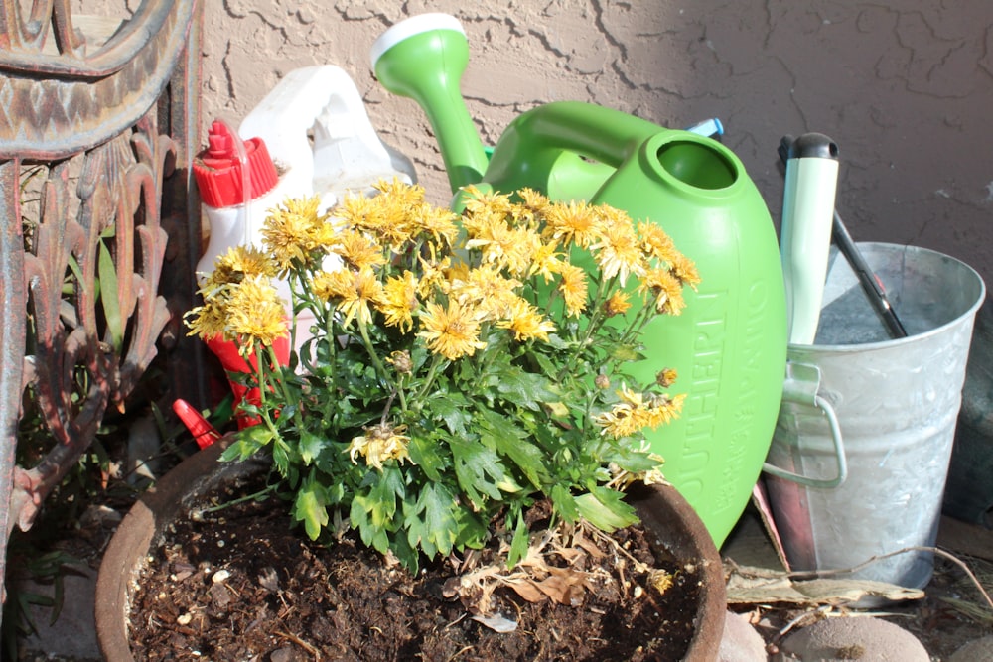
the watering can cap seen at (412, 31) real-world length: 7.1 cm
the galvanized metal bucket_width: 13.2 cm
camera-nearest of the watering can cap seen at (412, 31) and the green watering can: the green watering can
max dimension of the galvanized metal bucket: 25.3 cm
